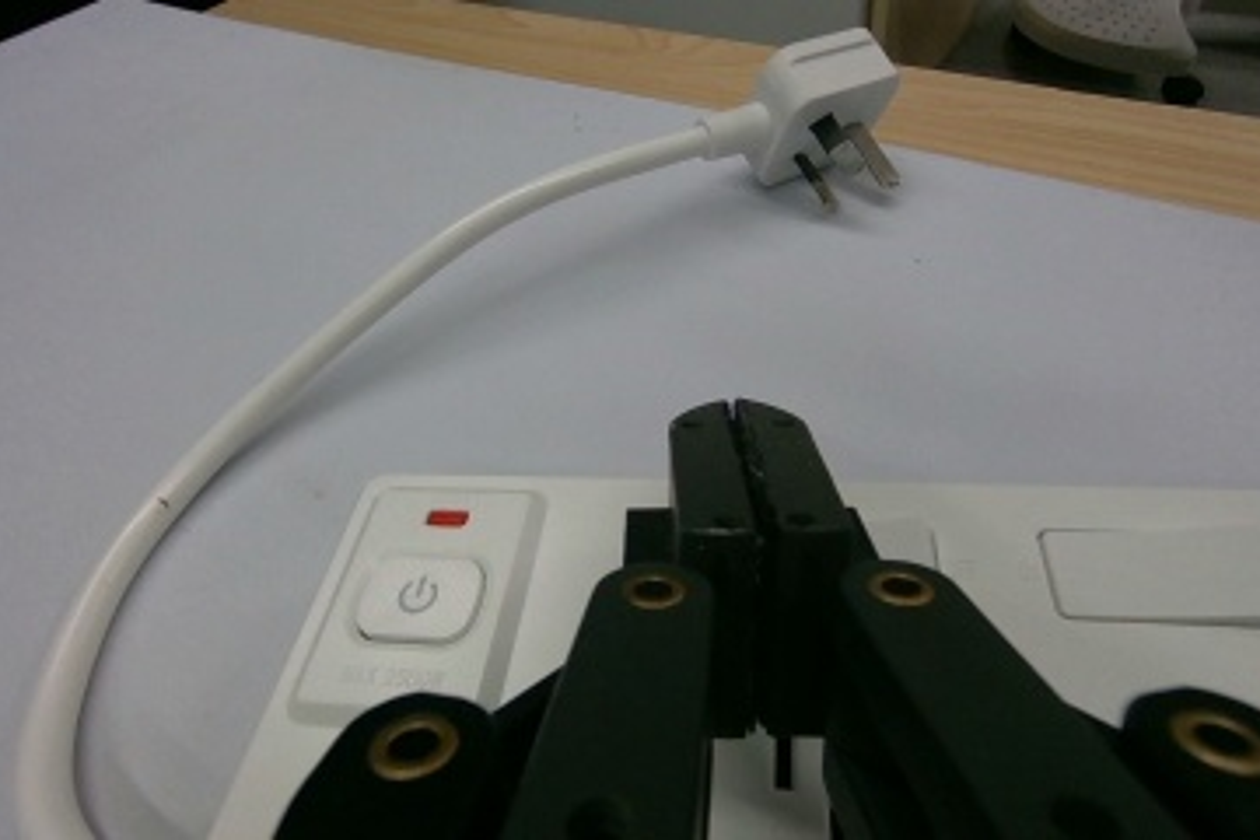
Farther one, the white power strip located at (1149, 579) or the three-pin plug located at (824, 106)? The three-pin plug
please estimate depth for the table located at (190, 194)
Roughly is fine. 254 mm
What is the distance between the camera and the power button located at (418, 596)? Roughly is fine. 109 mm
